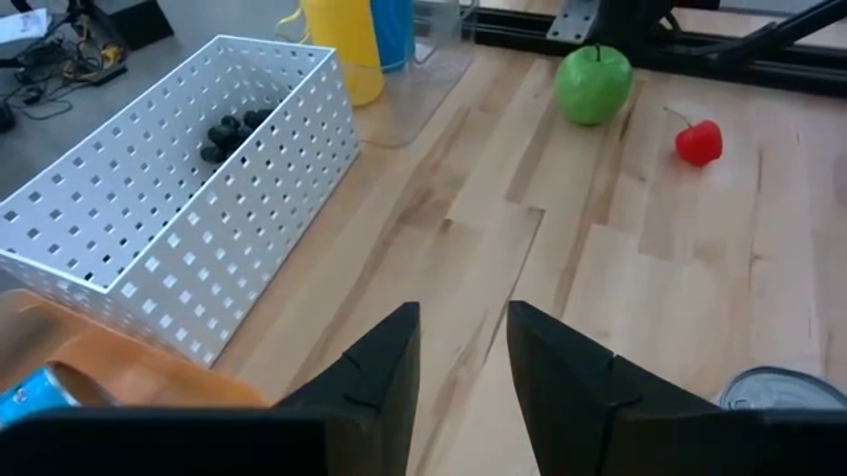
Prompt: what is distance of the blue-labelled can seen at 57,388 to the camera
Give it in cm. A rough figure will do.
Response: 25 cm

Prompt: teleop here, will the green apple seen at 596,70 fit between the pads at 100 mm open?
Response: Yep

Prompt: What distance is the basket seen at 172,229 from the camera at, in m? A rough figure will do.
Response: 0.28 m

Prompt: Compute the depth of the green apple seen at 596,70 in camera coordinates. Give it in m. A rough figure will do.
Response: 0.44 m

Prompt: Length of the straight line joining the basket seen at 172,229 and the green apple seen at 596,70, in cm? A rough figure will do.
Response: 41 cm

